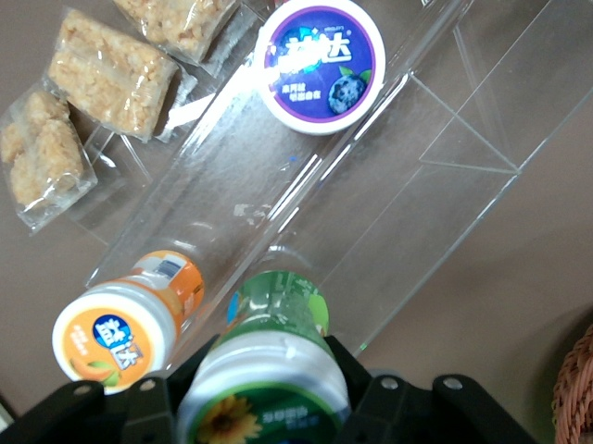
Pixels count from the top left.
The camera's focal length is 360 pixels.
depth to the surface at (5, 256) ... 0.344 meters
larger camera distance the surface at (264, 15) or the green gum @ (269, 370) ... the surface at (264, 15)
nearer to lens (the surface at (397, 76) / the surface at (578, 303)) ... the surface at (397, 76)
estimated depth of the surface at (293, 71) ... 0.146 meters
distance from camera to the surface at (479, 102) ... 0.310 meters
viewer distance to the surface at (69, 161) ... 0.274 meters
